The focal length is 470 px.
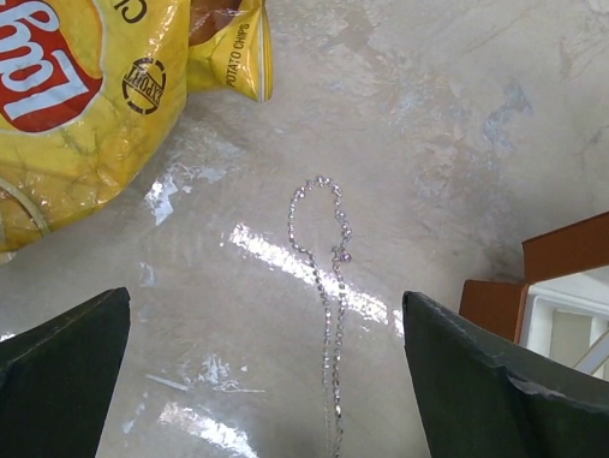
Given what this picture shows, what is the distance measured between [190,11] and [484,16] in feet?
0.818

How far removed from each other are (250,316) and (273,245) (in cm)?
4.7

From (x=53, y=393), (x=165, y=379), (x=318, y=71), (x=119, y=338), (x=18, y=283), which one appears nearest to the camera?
(x=53, y=393)

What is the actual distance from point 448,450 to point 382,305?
216mm

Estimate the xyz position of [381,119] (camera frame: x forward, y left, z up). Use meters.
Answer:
(0.330, -0.054, 0.077)

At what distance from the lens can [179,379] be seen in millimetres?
280

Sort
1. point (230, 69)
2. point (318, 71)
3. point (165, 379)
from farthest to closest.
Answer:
point (318, 71) > point (165, 379) > point (230, 69)

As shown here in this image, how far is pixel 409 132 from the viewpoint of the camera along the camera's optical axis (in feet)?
1.103

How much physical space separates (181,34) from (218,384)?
0.200 metres

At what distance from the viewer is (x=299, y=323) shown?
30.5 centimetres

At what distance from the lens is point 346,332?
0.315m

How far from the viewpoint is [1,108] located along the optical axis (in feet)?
0.657

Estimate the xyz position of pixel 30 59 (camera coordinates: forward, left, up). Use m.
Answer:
(0.205, 0.124, 0.076)

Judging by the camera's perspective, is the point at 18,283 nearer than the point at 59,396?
No

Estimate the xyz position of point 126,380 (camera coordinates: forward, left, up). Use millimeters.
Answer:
(271, 104, -89)

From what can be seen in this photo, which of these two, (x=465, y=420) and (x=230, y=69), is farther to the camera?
(x=230, y=69)

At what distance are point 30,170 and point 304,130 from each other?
0.557ft

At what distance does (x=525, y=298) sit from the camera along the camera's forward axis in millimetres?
291

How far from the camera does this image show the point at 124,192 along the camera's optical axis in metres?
0.275

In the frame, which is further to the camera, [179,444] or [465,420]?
[179,444]

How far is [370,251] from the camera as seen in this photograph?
32.3cm

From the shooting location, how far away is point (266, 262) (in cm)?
30.0

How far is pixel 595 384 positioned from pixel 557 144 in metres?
0.347
